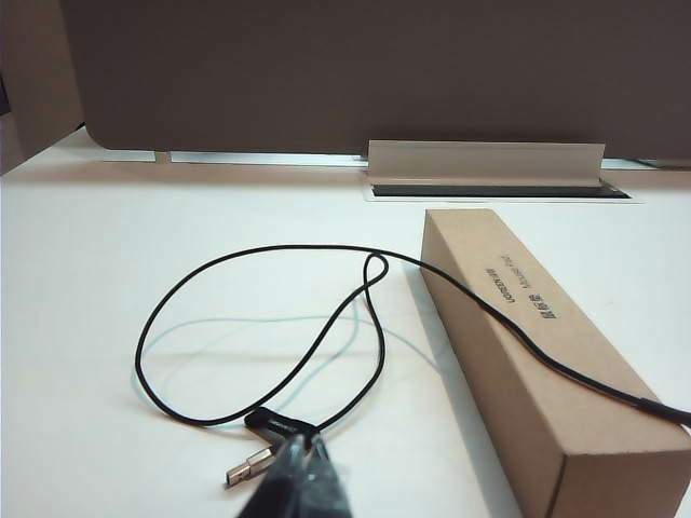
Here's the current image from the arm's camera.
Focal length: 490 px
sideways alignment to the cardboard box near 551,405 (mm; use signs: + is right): +104
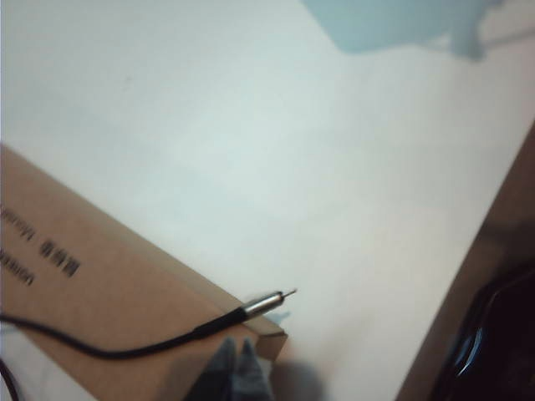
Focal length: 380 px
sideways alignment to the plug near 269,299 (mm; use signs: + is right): +6
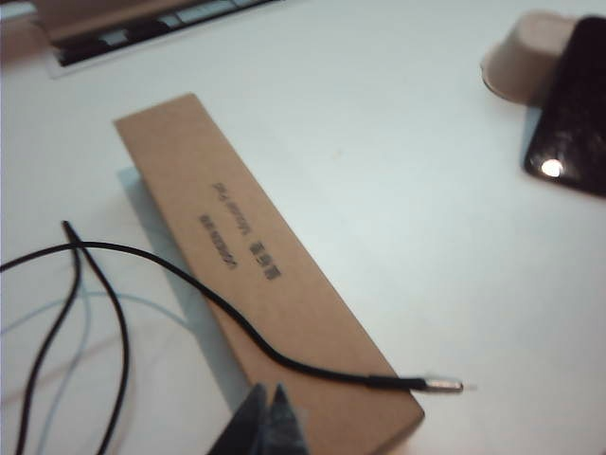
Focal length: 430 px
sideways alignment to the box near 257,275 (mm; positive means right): -24
